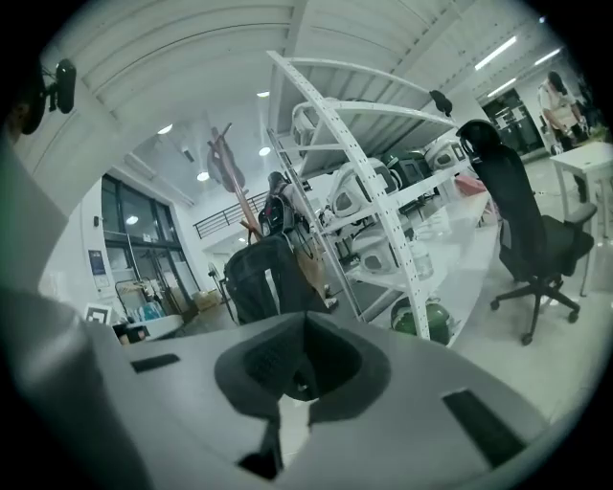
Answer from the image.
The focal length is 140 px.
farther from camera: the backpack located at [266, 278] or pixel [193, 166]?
Pixel [193, 166]
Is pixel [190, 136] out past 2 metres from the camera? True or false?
True
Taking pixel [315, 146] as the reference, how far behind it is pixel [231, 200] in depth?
5.21 metres
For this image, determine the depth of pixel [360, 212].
0.58 metres
